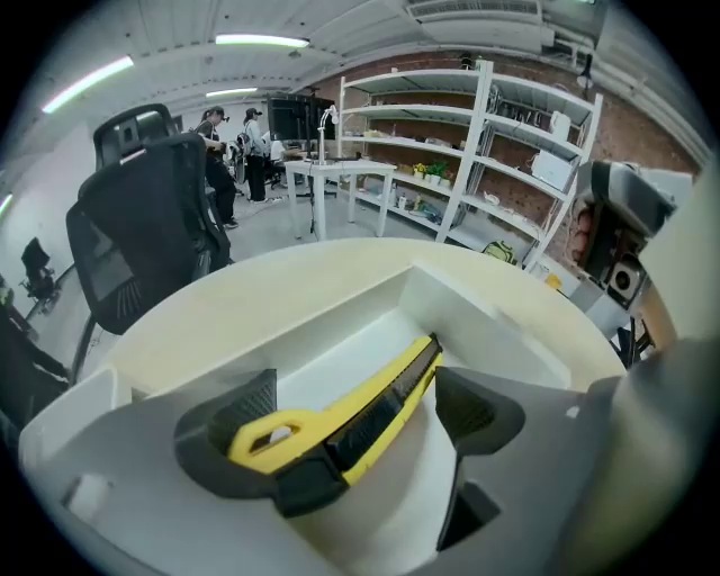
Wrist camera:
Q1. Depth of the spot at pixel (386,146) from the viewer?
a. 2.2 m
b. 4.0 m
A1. a

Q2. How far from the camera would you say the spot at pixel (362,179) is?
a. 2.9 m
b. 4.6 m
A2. a

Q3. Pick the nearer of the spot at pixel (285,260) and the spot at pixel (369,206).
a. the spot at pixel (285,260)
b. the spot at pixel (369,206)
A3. a

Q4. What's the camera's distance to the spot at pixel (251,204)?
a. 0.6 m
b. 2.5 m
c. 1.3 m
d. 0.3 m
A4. b

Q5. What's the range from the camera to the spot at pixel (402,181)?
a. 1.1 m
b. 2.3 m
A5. b

